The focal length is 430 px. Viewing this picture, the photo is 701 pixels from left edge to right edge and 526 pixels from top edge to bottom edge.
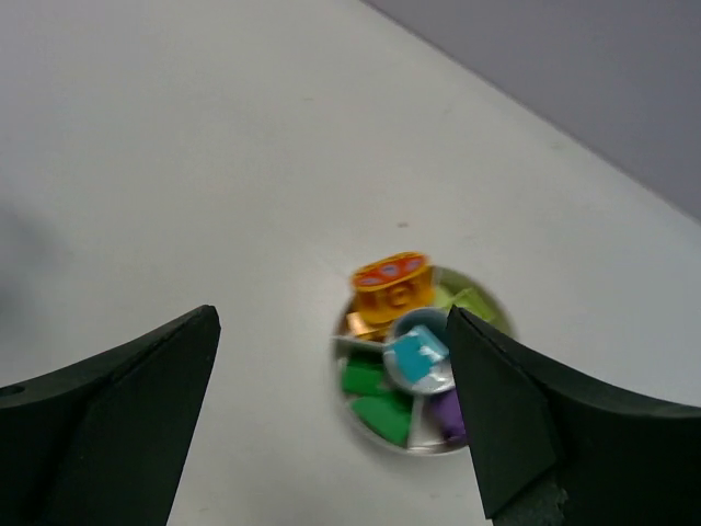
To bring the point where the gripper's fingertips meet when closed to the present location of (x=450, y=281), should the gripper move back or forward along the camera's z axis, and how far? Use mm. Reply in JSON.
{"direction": "forward", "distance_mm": 188}

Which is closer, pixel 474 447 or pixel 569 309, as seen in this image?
pixel 474 447

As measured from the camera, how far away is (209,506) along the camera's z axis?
1.285 ft

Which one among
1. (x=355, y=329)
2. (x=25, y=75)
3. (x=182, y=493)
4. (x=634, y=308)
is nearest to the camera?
(x=355, y=329)

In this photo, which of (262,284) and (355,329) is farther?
(262,284)

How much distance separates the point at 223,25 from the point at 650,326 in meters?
0.64

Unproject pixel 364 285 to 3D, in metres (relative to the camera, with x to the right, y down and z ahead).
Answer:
(0.010, 0.012, 0.327)

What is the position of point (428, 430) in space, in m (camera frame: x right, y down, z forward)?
(0.058, 0.120, 0.320)

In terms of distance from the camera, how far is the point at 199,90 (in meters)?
0.56

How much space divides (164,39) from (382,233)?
427 mm

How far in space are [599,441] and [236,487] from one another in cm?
40.5

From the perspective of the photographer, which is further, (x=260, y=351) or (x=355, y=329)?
(x=260, y=351)

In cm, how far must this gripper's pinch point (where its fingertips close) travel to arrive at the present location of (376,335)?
19.3

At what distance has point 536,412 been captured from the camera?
0.264 ft

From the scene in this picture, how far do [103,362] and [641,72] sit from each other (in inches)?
19.84

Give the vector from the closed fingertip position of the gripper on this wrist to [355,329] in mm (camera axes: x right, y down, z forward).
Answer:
(10, 31, 192)

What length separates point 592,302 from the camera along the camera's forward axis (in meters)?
0.43

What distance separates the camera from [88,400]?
0.08m

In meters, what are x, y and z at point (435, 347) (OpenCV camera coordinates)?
(0.061, 0.057, 0.310)

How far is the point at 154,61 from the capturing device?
581 millimetres

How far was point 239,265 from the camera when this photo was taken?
470 mm

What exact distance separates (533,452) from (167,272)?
0.46m

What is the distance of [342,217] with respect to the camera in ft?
1.58

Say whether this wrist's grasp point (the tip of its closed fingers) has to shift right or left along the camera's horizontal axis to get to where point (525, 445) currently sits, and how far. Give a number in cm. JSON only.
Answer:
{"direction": "right", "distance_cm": 4.1}

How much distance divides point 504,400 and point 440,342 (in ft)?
0.73

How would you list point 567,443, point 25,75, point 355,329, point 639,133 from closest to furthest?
point 567,443
point 355,329
point 639,133
point 25,75

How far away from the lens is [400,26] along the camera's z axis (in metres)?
0.57
